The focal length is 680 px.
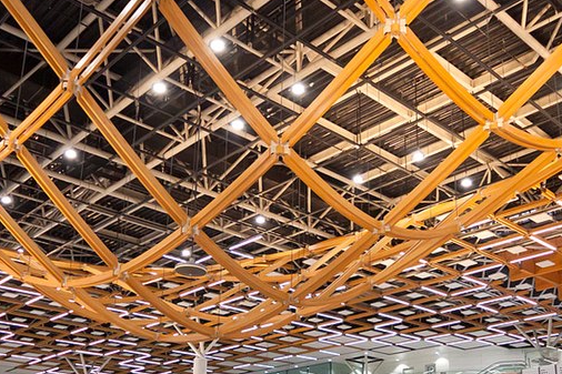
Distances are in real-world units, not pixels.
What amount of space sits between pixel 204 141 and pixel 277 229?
21.7ft

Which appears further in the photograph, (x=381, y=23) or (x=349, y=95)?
(x=349, y=95)

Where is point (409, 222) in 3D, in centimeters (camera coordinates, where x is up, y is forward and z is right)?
(-103, 1873, 351)

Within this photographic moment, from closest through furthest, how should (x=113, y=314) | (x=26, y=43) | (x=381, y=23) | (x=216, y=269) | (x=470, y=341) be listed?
(x=381, y=23) < (x=26, y=43) < (x=113, y=314) < (x=216, y=269) < (x=470, y=341)

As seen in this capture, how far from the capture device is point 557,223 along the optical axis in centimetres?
2199

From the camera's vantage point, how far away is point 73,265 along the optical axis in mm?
21001

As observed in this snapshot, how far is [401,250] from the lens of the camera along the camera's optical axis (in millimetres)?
19766

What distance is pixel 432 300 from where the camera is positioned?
31327 millimetres

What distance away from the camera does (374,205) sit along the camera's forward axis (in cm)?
2242

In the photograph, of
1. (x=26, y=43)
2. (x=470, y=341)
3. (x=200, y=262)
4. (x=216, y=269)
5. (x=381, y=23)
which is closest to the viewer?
(x=381, y=23)

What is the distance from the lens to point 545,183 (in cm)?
2018

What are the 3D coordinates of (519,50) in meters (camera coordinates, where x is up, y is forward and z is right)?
(2.83, 15.09, 5.07)

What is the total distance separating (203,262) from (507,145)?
43.0ft

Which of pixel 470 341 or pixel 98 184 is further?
pixel 470 341

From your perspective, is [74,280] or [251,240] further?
[251,240]

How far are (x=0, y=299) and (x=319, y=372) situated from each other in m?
29.0

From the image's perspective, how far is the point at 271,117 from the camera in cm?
1767

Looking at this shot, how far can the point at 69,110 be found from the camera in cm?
1762

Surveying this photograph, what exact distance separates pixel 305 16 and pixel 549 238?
14180mm

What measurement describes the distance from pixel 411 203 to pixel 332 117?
164 inches

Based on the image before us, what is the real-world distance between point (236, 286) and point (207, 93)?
14.6 metres

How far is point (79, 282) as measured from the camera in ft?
56.3

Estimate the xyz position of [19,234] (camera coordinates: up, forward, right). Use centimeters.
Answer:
(-110, 1511, -582)
